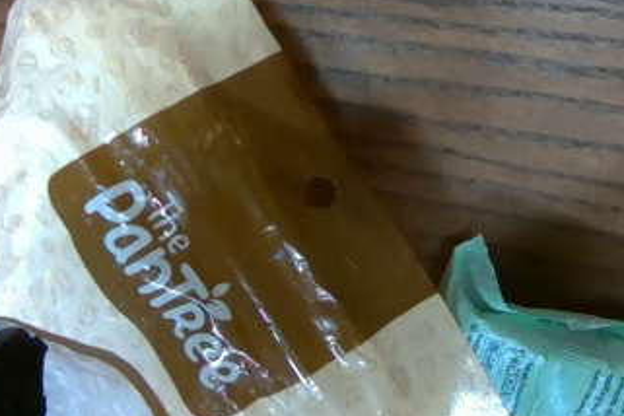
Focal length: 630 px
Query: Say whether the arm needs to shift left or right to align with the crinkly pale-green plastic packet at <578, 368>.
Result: Right.
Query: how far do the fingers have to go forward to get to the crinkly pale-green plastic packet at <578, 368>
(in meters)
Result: 0.037 m.
